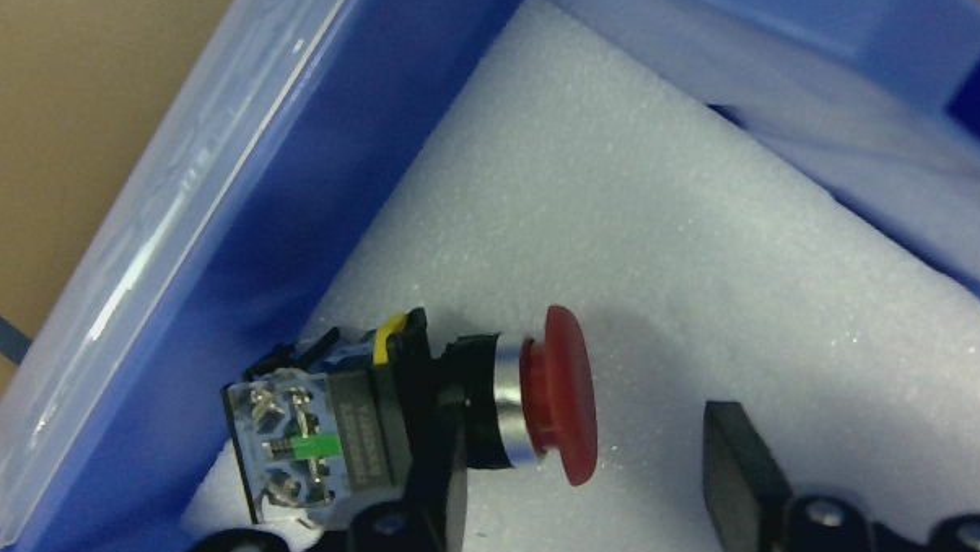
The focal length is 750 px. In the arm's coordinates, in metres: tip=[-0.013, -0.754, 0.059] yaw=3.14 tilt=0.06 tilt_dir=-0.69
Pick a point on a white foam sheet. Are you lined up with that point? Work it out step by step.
White foam sheet: pixel (575, 184)
Where the gripper would land: (582, 446)
Error right in the image ~ 0.000 m
Error up in the image ~ 0.053 m
Image right, in the arm's axes = (cos(yaw), sin(yaw)) = (cos(3.14), sin(3.14)) = (-1.000, 0.002)
Image up, in the arm's axes = (-sin(yaw), cos(yaw)) = (-0.002, -1.000)
Move = error right * image right + error up * image up = 0.000 * (-1.000, 0.002) + 0.053 * (-0.002, -1.000) = (0.000, -0.053) m
New position = tip + move = (-0.013, -0.754) + (0.000, -0.053) = (-0.013, -0.807) m
Length of the move = sqrt(0.000**2 + (-0.053)**2) = 0.053 m
Lined up (within 0.02 m)? 0.053 >= 0.02, so no
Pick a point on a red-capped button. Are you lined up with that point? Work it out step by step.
Red-capped button: pixel (554, 367)
Where the gripper would land: (582, 446)
Error right in the image ~ -0.005 m
Error up in the image ~ 0.017 m
Image right, in the arm's axes = (cos(yaw), sin(yaw)) = (cos(3.14), sin(3.14)) = (-1.000, 0.002)
Image up, in the arm's axes = (-sin(yaw), cos(yaw)) = (-0.002, -1.000)
Move = error right * image right + error up * image up = -0.005 * (-1.000, 0.002) + 0.017 * (-0.002, -1.000) = (0.005, -0.017) m
New position = tip + move = (-0.013, -0.754) + (0.005, -0.017) = (-0.008, -0.771) m
Length of the move = sqrt(0.005**2 + (-0.017)**2) = 0.018 m
Lined up (within 0.02 m)? 0.018 < 0.02, so yes
